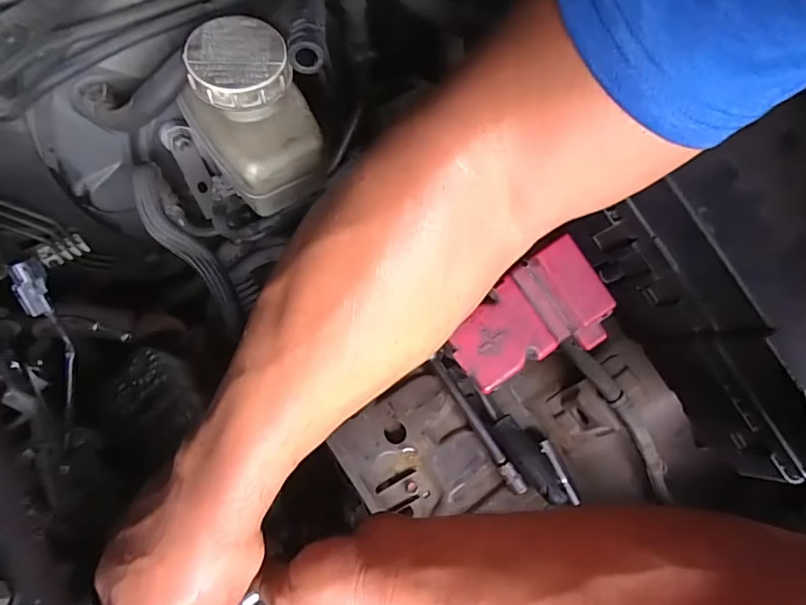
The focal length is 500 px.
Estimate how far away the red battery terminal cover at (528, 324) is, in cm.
30.6
